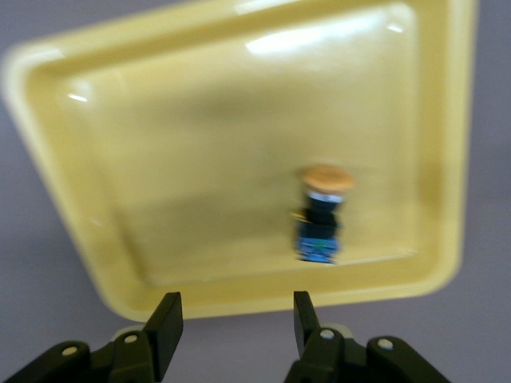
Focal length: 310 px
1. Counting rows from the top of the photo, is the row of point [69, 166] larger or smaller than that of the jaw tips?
smaller
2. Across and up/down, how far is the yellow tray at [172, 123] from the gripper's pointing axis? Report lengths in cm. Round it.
left: 6 cm and up: 11 cm
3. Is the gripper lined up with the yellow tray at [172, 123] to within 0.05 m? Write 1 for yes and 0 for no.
0
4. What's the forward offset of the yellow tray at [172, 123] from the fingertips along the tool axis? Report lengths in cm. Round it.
11 cm
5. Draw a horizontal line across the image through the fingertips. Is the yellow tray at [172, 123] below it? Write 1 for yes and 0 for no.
0
